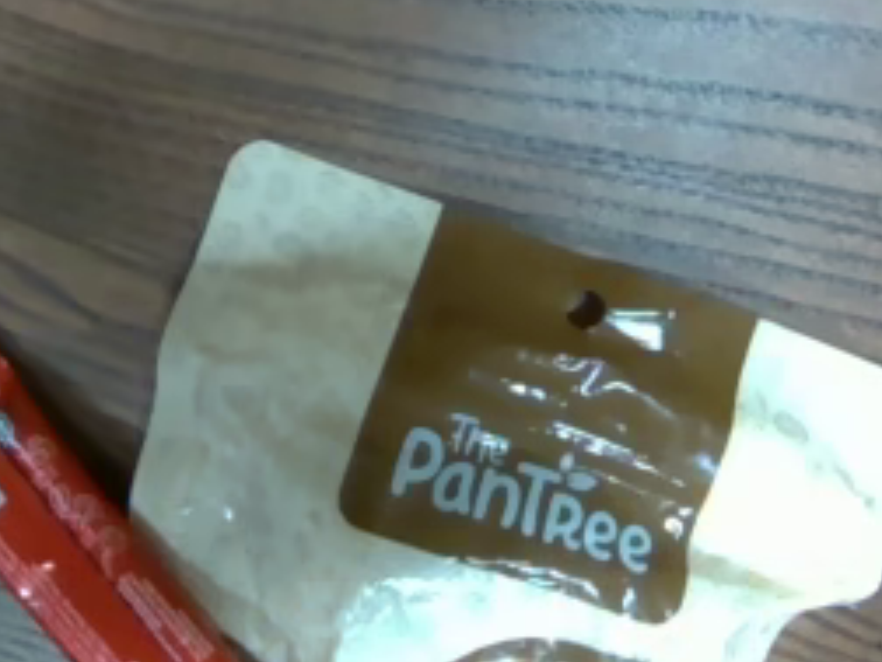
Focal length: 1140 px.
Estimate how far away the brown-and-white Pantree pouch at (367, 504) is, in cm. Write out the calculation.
Physical span ≈ 13.6 cm
Edge pixels: (150, 430), (769, 643)
Apparent span = √((769 − 150)² + (643 − 430)²) = 655 px
Distance from the camera = focal length × physical span / apparent span = 1140 × 13.6 / 655 = 23.7 cm
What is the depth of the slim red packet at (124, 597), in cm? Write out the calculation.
Physical span ≈ 2.7 cm
Edge pixels: (64, 651), (159, 568)
Apparent span = √((159 − 64)² + (651 − 568)²) = 126 px
Distance from the camera = focal length × physical span / apparent span = 1140 × 2.7 / 126 = 24.4 cm
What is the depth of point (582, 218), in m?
0.236
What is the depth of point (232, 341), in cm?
22.6
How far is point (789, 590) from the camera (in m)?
0.231
